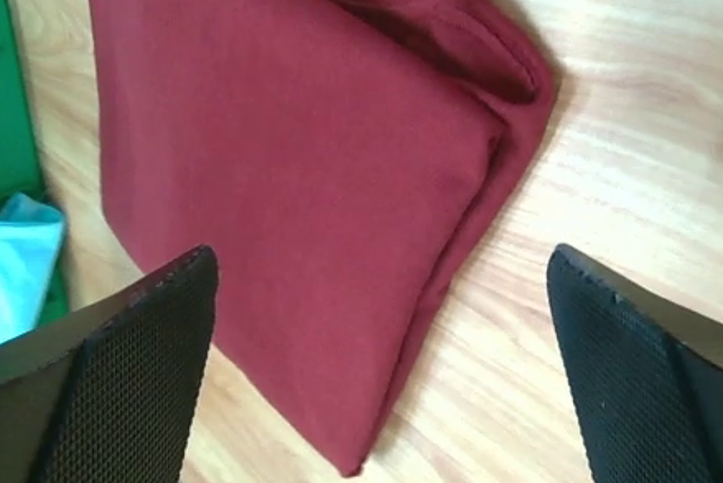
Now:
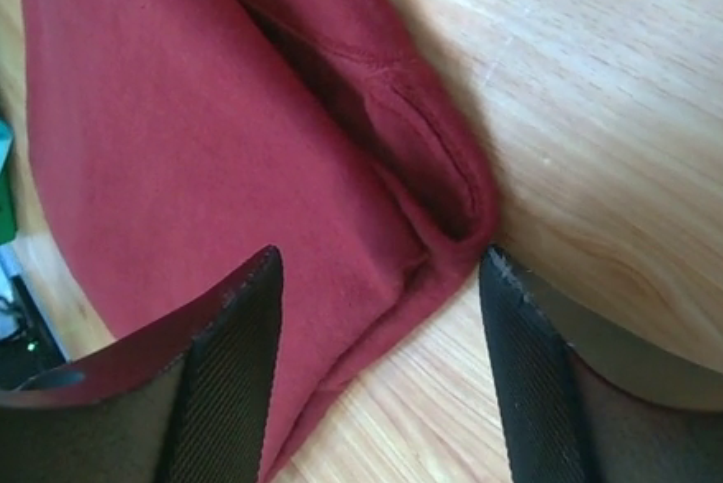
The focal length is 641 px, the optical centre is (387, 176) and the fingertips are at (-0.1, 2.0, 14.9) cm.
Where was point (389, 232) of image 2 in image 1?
[469, 121]
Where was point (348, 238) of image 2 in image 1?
[433, 145]
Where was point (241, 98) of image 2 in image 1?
[326, 57]
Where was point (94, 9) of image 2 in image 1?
[183, 30]
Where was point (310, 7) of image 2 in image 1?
out of view
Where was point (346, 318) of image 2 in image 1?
[442, 210]
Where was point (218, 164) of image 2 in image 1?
[308, 127]
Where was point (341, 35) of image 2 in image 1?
out of view
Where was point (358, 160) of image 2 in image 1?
[432, 76]
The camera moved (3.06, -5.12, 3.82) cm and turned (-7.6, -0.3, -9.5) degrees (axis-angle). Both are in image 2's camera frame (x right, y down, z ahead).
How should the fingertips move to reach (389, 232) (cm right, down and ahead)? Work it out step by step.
In image 1: (469, 121)
Lens distortion: small
Without the rotation = (469, 121) rotated by (7.6, 0.3, 9.5) degrees = (489, 49)
Disparity in y = 49 - 232 = -183 px
Pixels from centre = 49 - 176 = -127 px
Depth = (focal length * move down - pixels from centre * move ahead) / disparity = (641 * (-5.12) - (-127) * 3.82) / (-183) = (-3281.92 - (-485.14)) / (-183) = -2796.78 / (-183) = 15.3 cm
Right of the camera = (x - centre x) * depth / focal length = (389 - 387) * 15.3 / 641 = 0.0 cm
Down from the camera = (y - centre y) * depth / focal length = (232 - 176) * 15.3 / 641 = 1.3 cm
Offset = (right, down, depth) - fingertips = (0.0, 1.3, 15.3) - (-0.1, 2.0, 14.9) = (0.1, -0.7, 0.4) cm
Would the fingertips close on that exact spot? maybe
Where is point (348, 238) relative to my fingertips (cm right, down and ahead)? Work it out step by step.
In image 1: (433, 145)
Lens distortion: small
Without the rotation = (433, 145) rotated by (7.6, 0.3, 9.5) degrees = (449, 68)
Disparity in y = 68 - 238 = -170 px
Pixels from centre = 68 - 176 = -108 px
Depth = (focal length * move down - pixels from centre * move ahead) / disparity = (641 * (-5.12) - (-108) * 3.82) / (-170) = (-3281.92 - (-412.56)) / (-170) = -2869.36 / (-170) = 16.9 cm
Right of the camera = (x - centre x) * depth / focal length = (348 - 387) * 16.9 / 641 = -1.0 cm
Down from the camera = (y - centre y) * depth / focal length = (238 - 176) * 16.9 / 641 = 1.6 cm
Offset = (right, down, depth) - fingertips = (-1.0, 1.6, 16.9) - (-0.1, 2.0, 14.9) = (-0.9, -0.4, 2.0) cm
Would the fingertips close on that exact spot? no
